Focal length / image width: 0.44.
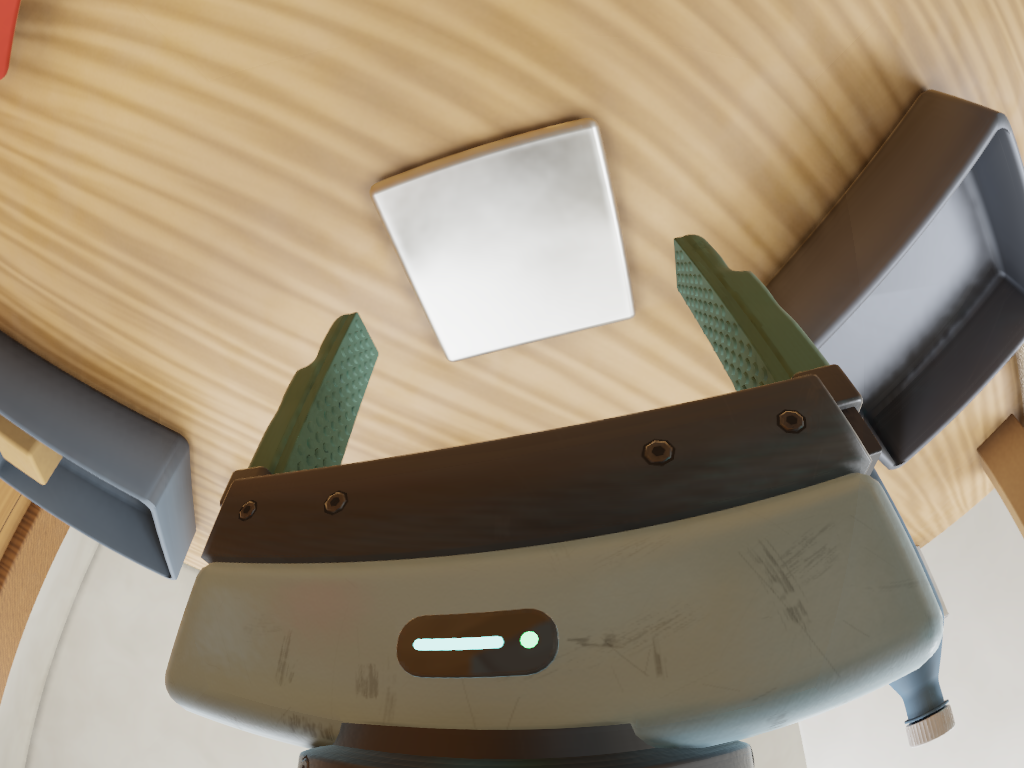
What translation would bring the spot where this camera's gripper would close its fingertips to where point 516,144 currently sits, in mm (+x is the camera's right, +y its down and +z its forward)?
(0, -55, -7)

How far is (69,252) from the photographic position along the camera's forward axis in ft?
0.522

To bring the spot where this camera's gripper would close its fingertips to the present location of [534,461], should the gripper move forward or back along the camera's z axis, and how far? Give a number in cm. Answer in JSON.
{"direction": "back", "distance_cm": 8.6}

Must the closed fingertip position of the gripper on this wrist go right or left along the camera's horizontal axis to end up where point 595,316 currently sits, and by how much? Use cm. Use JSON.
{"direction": "right", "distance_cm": 3.5}

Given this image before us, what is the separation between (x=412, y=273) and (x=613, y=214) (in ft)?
0.273

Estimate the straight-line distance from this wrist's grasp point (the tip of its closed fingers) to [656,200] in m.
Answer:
0.073

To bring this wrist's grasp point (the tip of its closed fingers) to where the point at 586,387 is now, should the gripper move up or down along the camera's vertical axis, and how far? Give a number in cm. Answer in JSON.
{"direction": "down", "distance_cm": 3.2}

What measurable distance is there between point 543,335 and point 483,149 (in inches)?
3.32

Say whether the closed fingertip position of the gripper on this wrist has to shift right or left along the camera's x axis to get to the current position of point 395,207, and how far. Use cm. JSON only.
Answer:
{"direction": "left", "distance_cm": 4.5}

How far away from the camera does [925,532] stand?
15.85 inches

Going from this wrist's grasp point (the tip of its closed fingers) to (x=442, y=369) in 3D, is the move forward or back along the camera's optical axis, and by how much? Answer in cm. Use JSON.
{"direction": "forward", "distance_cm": 6.9}

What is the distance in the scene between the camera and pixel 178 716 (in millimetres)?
1470

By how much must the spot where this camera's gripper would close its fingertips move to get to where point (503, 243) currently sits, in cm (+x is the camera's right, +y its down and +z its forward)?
(-0.4, -2.5, 1.9)

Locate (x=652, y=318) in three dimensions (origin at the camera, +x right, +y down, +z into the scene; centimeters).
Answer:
(6.5, -3.0, 20.0)

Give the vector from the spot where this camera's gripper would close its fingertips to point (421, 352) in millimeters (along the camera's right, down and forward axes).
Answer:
(-45, 15, 62)

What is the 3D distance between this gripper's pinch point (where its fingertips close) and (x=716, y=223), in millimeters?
95

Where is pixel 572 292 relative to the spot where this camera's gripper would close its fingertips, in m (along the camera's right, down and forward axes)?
(0.024, -0.008, 0.033)

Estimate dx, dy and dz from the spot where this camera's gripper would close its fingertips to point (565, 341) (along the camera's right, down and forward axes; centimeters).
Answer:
(2.4, 1.0, 5.9)

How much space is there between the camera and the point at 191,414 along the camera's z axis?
241mm

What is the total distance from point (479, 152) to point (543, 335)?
84 millimetres
